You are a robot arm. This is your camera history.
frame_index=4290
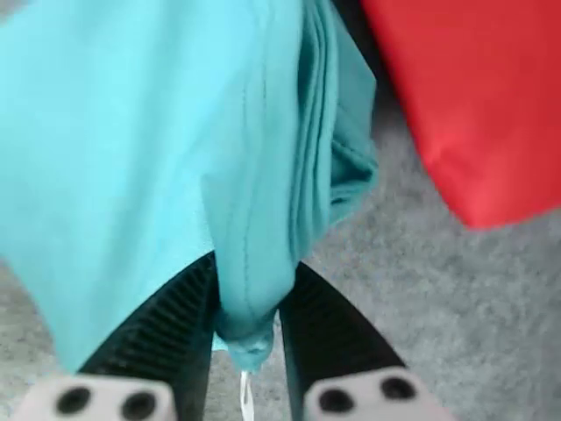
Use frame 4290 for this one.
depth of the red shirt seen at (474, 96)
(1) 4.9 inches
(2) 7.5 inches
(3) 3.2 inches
1
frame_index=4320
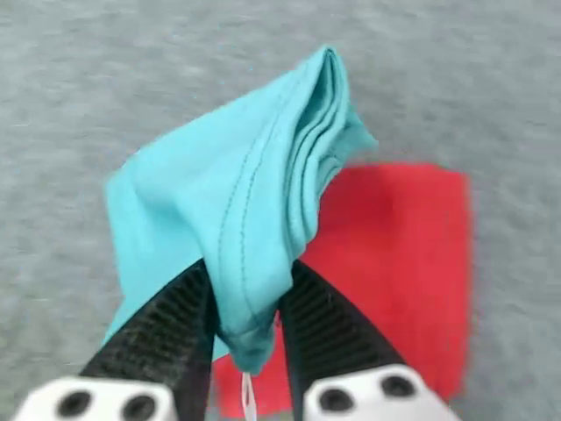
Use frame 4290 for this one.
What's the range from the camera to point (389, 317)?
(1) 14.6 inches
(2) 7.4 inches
2
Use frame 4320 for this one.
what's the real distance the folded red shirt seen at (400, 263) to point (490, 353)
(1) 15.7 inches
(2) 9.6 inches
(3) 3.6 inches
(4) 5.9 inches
3
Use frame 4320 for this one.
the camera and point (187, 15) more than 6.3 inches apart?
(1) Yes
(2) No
1
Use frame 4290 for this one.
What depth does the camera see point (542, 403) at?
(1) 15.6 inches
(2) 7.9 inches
2
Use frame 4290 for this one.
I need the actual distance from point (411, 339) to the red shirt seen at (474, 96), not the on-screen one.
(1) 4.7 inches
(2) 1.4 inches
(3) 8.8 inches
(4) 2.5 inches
1
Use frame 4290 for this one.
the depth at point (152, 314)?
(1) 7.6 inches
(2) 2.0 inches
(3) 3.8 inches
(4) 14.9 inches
3
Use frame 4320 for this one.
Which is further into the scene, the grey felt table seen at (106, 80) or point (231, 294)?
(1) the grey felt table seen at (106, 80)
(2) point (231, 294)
1
